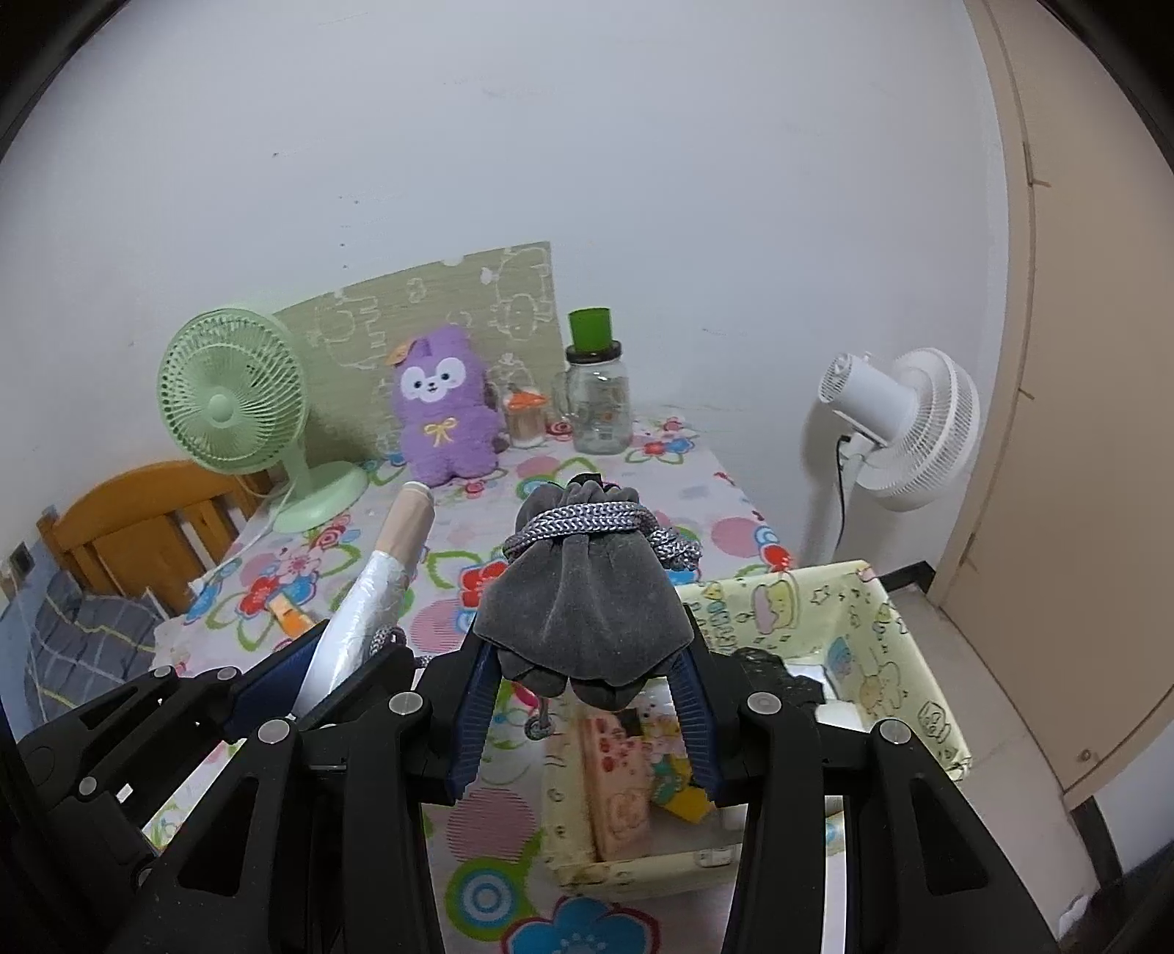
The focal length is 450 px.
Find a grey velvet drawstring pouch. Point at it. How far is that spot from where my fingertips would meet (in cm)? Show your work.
Where the fingertips would meet: pixel (587, 627), depth ~ 12.9 cm
Grey velvet drawstring pouch: pixel (588, 610), depth ~ 9.7 cm
Forward = object depth - fingertip depth = 9.7 - 12.9 = -3.2 cm
Right of the fingertips ~ 0.0 cm
Down from the fingertips ~ -1.3 cm
Straight-line distance = sqrt(forward**2 + right**2 + down**2) = sqrt((-3.2)**2 + 0.0**2 + (-1.3)**2) = 3.5 cm
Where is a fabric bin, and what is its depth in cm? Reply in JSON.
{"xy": [833, 617], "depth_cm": 26.0}
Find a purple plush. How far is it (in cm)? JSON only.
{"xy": [438, 398], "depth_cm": 55.9}
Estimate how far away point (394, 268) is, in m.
0.551
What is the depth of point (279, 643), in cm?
36.8
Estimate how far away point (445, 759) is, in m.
0.068
